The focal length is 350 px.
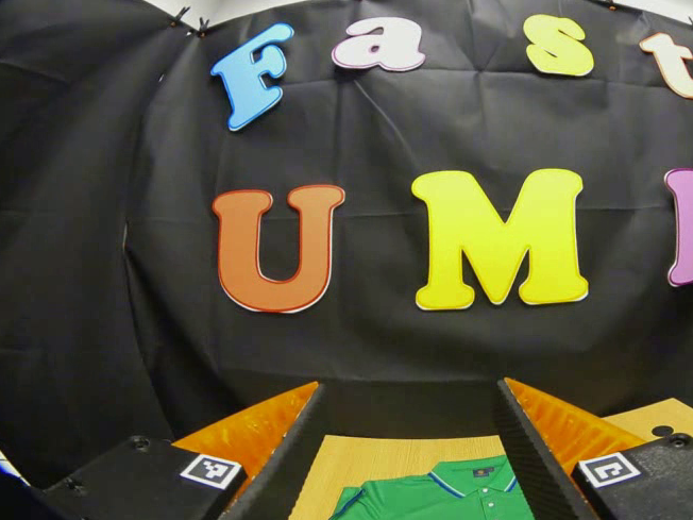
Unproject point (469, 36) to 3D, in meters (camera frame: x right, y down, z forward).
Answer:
(0.262, -0.616, 0.612)

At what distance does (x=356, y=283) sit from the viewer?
2.050ft

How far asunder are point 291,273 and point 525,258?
1.459 feet

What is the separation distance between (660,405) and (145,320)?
1.208 metres

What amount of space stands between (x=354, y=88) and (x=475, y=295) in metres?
0.551

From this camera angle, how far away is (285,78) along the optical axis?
70.0 cm

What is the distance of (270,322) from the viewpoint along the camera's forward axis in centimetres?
66.2

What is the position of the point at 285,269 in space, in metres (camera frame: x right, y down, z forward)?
(-0.121, 0.022, 0.661)

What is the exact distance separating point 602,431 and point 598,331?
61.0cm

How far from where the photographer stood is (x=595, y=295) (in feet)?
1.711

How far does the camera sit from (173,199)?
710 millimetres

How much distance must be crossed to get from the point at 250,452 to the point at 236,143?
761mm

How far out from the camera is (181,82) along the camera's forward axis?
74.3 cm

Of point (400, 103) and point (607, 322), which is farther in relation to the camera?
point (400, 103)

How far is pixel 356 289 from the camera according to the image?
623mm

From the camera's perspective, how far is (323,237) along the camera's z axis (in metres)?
0.643

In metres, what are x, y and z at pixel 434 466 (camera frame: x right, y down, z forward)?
(0.133, 0.430, 0.497)

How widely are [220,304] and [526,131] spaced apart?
754mm

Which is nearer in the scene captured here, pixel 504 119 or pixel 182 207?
pixel 504 119

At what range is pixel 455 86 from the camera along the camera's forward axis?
1.987 ft
